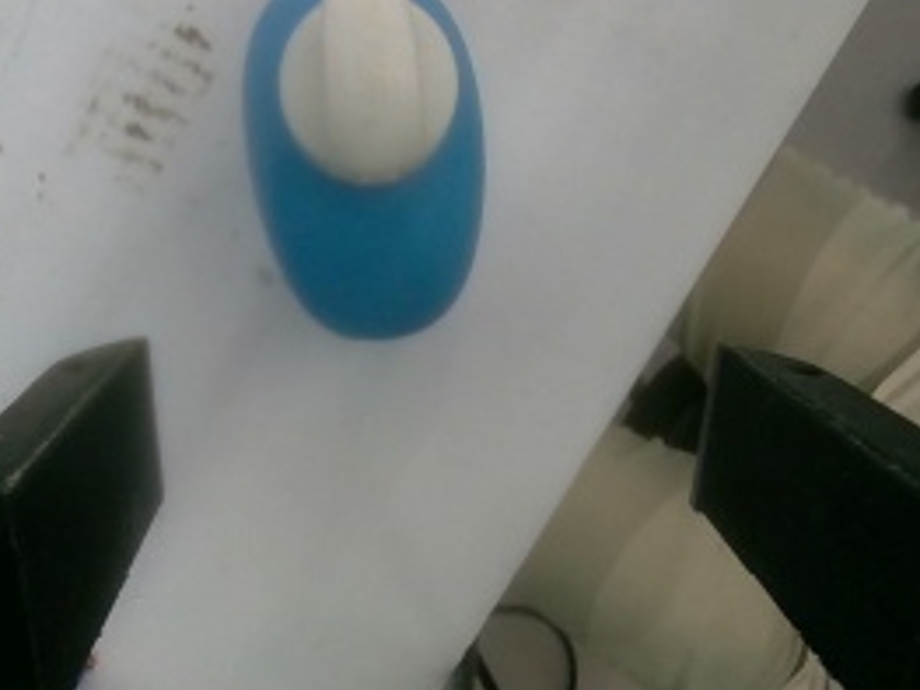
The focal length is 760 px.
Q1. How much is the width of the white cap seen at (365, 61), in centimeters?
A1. 3.2 cm

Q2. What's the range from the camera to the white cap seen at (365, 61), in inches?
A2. 5.1 in

